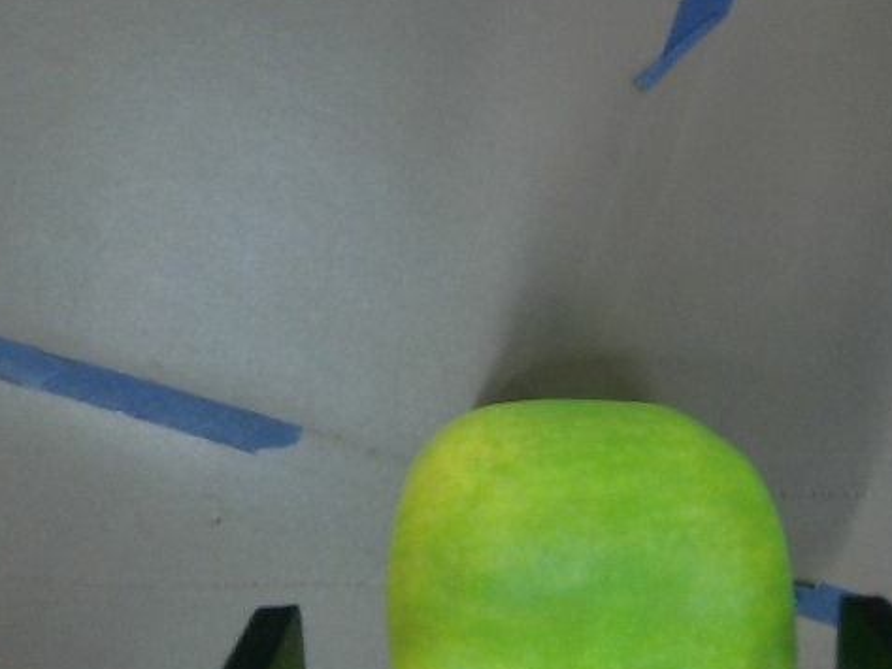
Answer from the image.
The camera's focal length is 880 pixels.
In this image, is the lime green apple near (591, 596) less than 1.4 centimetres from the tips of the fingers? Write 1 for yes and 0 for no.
0
